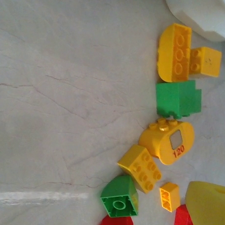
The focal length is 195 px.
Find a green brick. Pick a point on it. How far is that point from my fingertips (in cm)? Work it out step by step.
Where the fingertips would meet: at (88, 192), depth ~ 9.3 cm
Green brick: at (119, 197), depth ~ 20.4 cm
Ahead = object depth - fingertip depth = 20.4 - 9.3 = 11.1 cm
Right of the fingertips ~ 3.4 cm
Down from the fingertips ~ 4.8 cm
Straight-line distance = sqrt(ahead**2 + right**2 + down**2) = sqrt(11.1**2 + 3.4**2 + 4.8**2) = 12.6 cm
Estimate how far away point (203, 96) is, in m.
0.288
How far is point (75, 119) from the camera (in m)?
0.190
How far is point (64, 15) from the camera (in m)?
0.173
